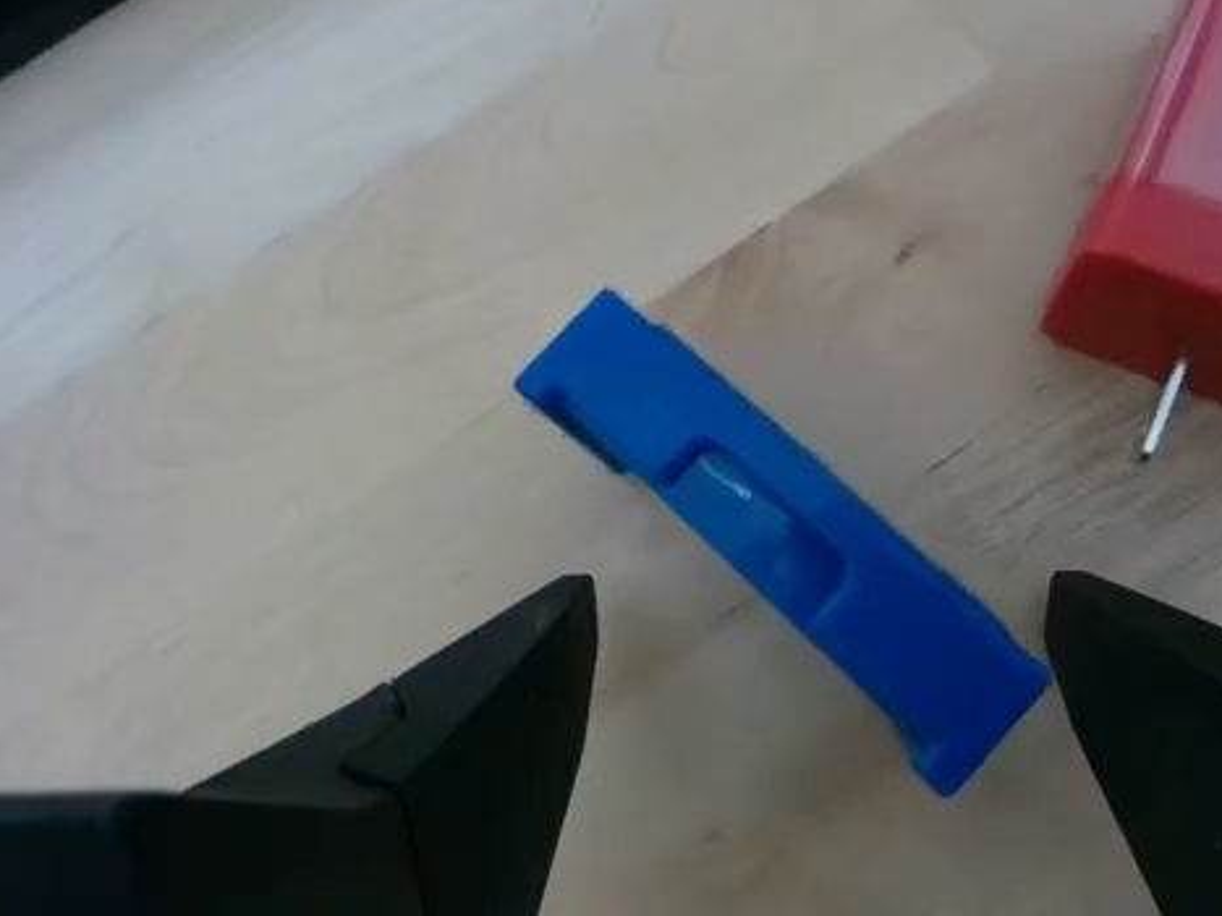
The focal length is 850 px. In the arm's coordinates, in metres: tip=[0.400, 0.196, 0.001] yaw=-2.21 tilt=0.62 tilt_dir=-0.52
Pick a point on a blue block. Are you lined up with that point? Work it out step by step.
Blue block: at (781, 540)
Where the gripper would land if it went straight down: (817, 602)
Error right in the image ≈ -0.004 m
Error up in the image ≈ 0.003 m
Image right, in the arm's axes = (cos(yaw), sin(yaw)) = (cos(-2.21), sin(-2.21)) = (-0.597, -0.803)
Image up, in the arm's axes = (-sin(yaw), cos(yaw)) = (0.803, -0.597)
Move = error right × image right + error up × image up = -0.004 × (-0.597, -0.803) + 0.003 × (0.803, -0.597) = (0.005, 0.001) m
New position = tip + move = (0.400, 0.196) + (0.005, 0.001) = (0.405, 0.197) m
Length of the move = √(0.005² + 0.001²) = 0.005 m
Lined up (within 0.02 m)? 0.005 < 0.02, so yes
